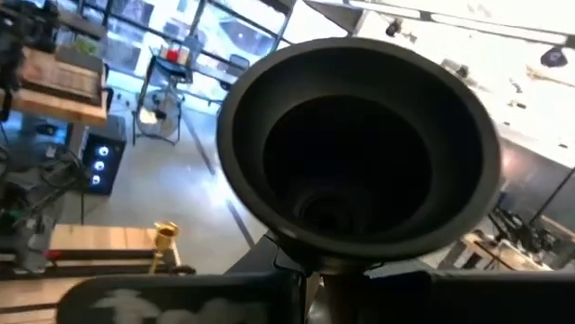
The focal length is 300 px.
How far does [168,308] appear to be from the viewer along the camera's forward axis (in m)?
0.034

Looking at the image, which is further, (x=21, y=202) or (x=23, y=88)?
(x=23, y=88)

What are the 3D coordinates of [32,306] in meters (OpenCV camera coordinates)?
(-0.519, 0.295, 0.609)

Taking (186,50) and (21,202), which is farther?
(186,50)

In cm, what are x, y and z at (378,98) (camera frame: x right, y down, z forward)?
(2.5, -1.7, 8.3)

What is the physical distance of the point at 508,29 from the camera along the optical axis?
2238mm

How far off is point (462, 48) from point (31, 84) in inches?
147.66

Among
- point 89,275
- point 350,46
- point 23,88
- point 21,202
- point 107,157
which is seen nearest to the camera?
point 350,46

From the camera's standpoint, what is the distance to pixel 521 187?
3.149 m

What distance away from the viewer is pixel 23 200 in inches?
22.99

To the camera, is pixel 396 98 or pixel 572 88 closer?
pixel 396 98

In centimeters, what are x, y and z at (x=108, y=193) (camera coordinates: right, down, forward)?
(-138.2, 24.4, 231.7)

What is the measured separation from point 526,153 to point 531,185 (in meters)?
0.338

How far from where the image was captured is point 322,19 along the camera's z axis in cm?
416.1

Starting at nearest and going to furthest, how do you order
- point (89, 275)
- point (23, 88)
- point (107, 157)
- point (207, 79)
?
point (89, 275)
point (23, 88)
point (107, 157)
point (207, 79)

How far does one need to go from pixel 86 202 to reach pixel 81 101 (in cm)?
102.5

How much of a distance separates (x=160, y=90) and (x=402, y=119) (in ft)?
13.764

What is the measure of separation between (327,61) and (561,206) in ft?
12.864

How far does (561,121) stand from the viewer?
9.864ft

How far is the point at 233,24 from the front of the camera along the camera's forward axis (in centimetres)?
414.7

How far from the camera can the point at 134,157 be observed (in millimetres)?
3054

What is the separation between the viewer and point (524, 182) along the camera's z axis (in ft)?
10.286

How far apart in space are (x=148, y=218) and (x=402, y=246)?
259.2 centimetres
